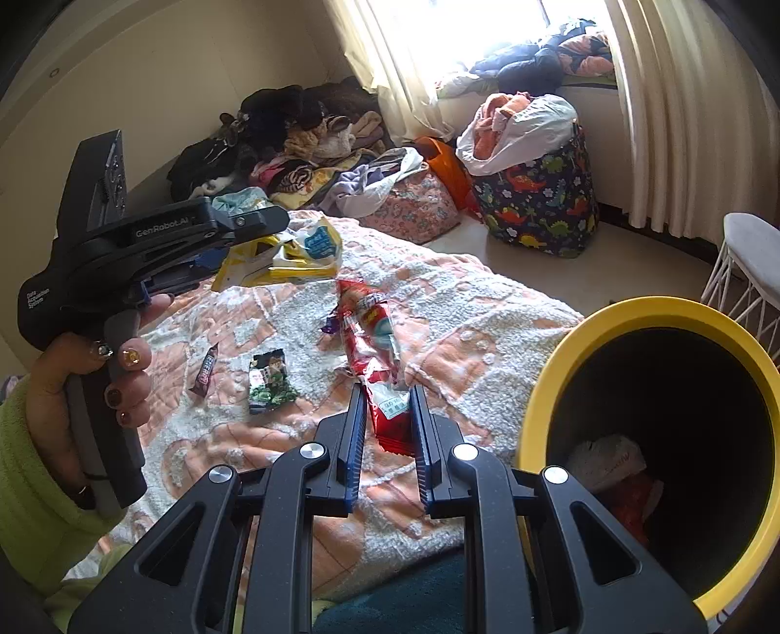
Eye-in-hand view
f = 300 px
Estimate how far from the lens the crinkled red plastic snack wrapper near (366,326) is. roughly 14 cm
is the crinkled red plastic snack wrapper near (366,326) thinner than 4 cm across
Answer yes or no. yes
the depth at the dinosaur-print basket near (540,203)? roughly 90 cm
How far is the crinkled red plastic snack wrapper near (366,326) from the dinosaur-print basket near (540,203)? roughly 102 cm
